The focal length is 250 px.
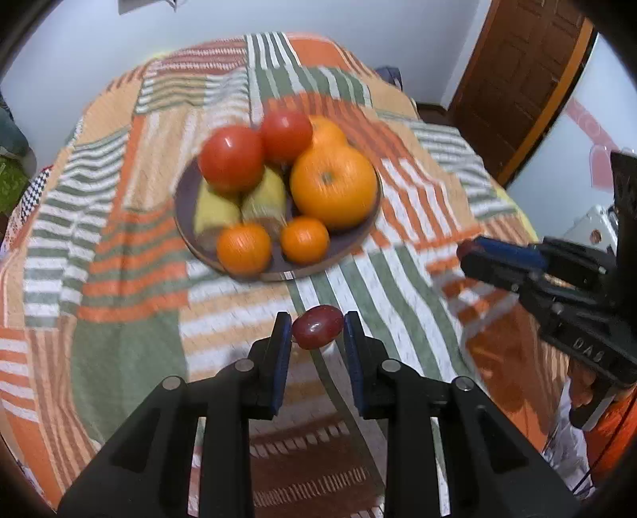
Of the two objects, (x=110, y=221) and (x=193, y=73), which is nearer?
(x=110, y=221)

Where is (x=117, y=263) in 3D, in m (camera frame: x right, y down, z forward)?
(-0.182, 0.006, 0.164)

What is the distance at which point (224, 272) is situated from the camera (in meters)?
0.175

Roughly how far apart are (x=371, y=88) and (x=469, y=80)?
1.814 m

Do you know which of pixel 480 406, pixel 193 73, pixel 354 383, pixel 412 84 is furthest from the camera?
pixel 412 84

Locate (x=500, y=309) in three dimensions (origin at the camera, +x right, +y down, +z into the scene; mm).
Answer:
(160, 46, 170)

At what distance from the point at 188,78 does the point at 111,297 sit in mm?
372

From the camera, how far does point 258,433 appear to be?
0.111 metres

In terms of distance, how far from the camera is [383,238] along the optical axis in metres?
0.201

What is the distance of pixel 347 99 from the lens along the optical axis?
0.352 meters

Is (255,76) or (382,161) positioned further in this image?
(255,76)

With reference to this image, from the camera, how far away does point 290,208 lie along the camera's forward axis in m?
0.198

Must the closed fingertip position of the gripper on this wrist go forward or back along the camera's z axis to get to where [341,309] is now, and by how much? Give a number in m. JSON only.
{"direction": "forward", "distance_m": 0.039}

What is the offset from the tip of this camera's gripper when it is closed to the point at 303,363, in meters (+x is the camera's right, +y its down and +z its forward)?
(-0.010, 0.033, 0.014)

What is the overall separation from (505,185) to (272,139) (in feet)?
4.413

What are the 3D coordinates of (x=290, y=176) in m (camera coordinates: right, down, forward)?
(-0.023, -0.062, 0.183)

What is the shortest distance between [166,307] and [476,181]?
37.8 centimetres

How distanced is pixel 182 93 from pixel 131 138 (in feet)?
0.364

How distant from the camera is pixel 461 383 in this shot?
0.208ft

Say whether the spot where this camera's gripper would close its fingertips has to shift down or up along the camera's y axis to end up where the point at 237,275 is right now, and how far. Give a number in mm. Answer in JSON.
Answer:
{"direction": "up", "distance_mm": 20}

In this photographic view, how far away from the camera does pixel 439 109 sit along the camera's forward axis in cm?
172.1

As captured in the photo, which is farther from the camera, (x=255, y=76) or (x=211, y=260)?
(x=255, y=76)

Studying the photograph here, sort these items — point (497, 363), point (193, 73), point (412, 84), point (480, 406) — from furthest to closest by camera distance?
point (412, 84)
point (193, 73)
point (497, 363)
point (480, 406)

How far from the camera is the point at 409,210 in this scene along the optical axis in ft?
0.726

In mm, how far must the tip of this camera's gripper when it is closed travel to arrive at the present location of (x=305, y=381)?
42

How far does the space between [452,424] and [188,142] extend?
0.349 m

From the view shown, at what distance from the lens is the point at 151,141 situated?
0.238 m
